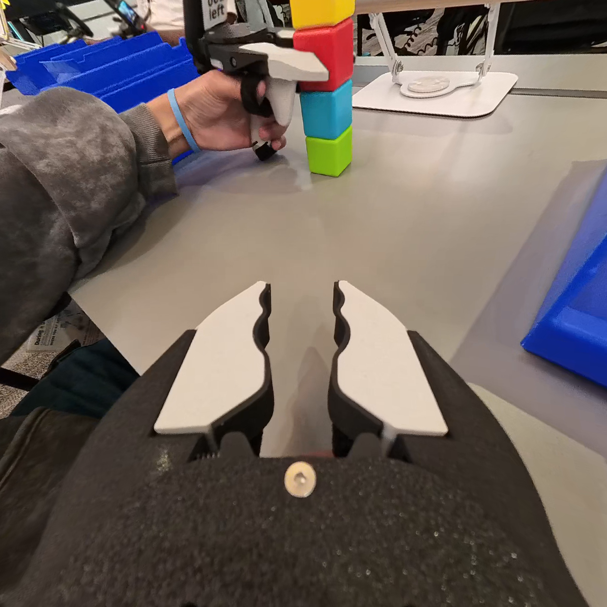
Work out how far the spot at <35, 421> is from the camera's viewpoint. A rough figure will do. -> 28 centimetres
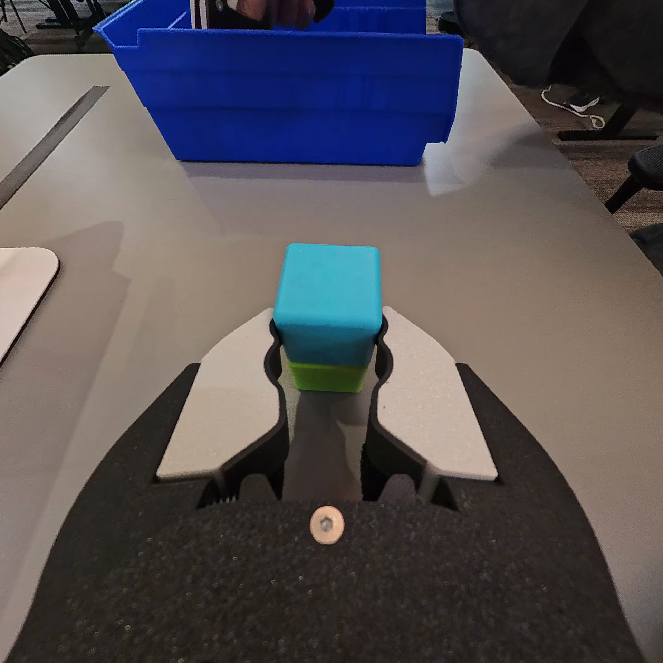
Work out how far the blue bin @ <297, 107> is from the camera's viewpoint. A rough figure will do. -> 25 centimetres
